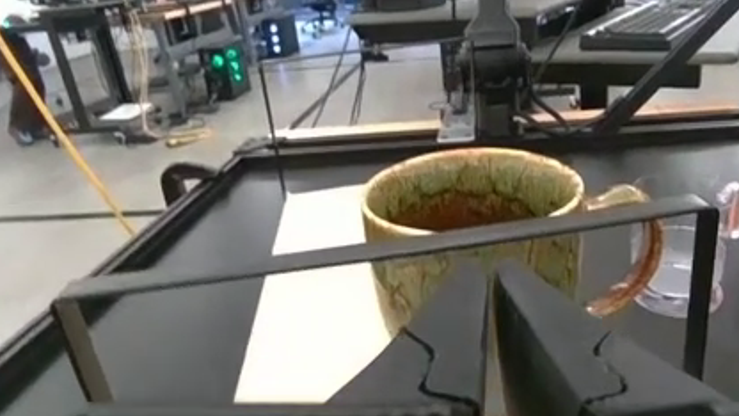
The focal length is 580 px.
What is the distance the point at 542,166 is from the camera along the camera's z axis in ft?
0.926

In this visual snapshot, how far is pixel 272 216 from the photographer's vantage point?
68.0 centimetres

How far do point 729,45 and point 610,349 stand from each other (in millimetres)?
991

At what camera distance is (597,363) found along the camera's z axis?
0.064 metres

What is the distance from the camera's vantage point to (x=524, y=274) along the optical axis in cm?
9.5

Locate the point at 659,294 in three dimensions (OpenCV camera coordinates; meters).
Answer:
(0.223, 0.066, 0.420)

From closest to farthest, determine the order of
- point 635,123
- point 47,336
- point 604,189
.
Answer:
1. point 47,336
2. point 604,189
3. point 635,123

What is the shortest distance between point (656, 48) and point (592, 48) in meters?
0.115

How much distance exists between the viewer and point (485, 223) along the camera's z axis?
1.014 ft

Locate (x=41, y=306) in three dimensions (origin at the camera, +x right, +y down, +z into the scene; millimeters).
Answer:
(-1281, 385, 2429)

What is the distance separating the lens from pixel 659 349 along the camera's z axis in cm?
37.4

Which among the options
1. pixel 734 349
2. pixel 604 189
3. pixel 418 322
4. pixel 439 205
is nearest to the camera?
pixel 418 322

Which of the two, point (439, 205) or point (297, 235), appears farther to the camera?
point (297, 235)

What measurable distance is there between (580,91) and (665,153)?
34.2 cm

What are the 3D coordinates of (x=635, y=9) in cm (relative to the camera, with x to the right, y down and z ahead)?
(57.7, -43.1, 117.5)

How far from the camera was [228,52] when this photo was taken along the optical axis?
17.222 feet

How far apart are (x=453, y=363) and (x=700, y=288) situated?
0.507ft

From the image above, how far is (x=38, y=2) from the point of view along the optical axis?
4.079 meters

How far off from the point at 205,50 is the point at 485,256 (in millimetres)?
5280

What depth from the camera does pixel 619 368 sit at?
0.206ft

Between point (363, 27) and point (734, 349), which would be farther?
point (363, 27)

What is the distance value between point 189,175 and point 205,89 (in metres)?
4.813
